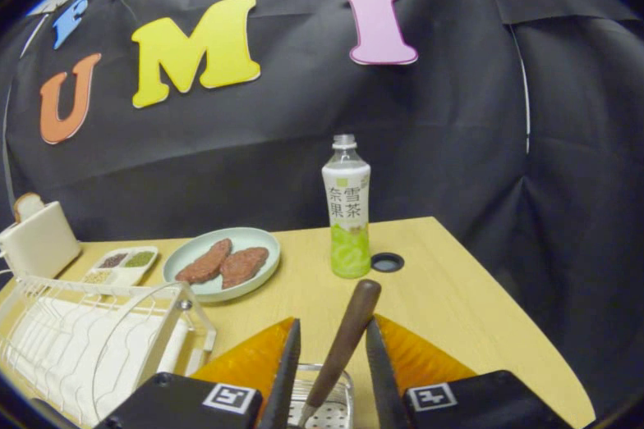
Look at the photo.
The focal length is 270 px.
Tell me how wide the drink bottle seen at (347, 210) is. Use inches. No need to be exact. 2in
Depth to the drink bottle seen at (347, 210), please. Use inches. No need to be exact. 13in
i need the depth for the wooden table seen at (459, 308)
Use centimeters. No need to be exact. 28cm
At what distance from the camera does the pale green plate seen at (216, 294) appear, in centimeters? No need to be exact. 30cm
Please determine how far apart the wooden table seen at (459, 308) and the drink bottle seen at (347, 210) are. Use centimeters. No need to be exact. 20cm
